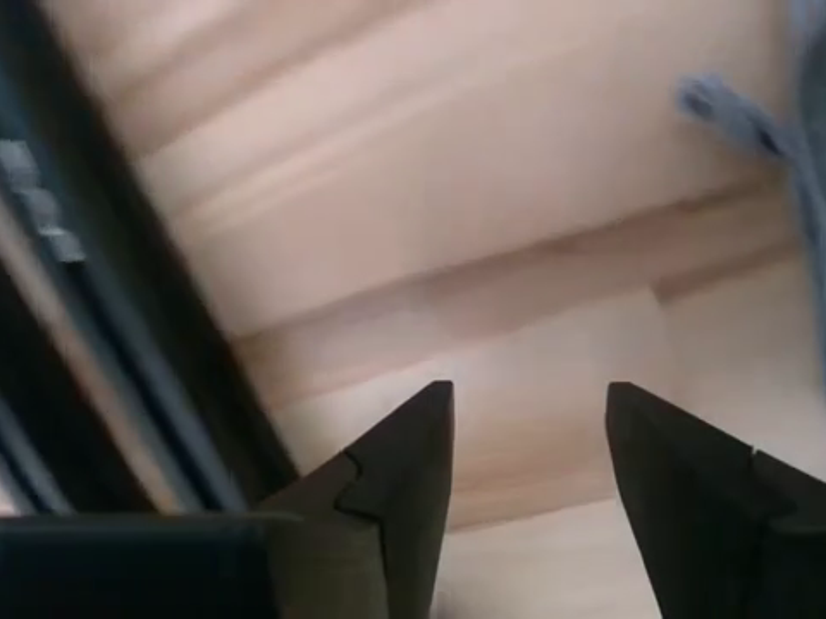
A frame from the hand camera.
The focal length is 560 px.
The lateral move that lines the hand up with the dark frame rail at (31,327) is 135 millimeters left.
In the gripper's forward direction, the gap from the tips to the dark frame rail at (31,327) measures 45 millimeters.
